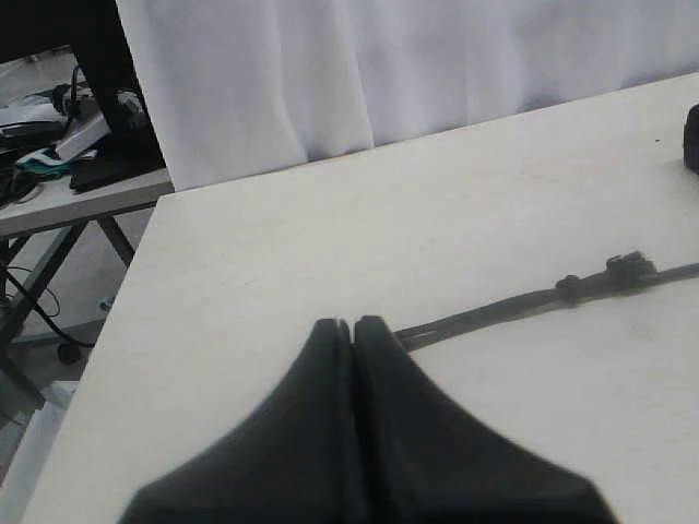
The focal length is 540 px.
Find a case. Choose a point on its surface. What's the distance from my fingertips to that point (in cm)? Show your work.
Where the fingertips would meet: pixel (355, 380), depth: about 12.0 cm
Case: pixel (690, 135), depth: about 45.2 cm
Forward = object depth - fingertip depth = 45.2 - 12.0 = 33.2 cm
Right of the fingertips: about 28.4 cm
Down from the fingertips: about -11.7 cm
Distance = sqrt(forward^2 + right^2 + down^2) = sqrt(33.2^2 + 28.4^2 + (-11.7)^2) = 45.2 cm
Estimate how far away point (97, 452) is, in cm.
35.9
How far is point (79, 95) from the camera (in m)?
0.96
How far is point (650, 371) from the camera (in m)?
0.32
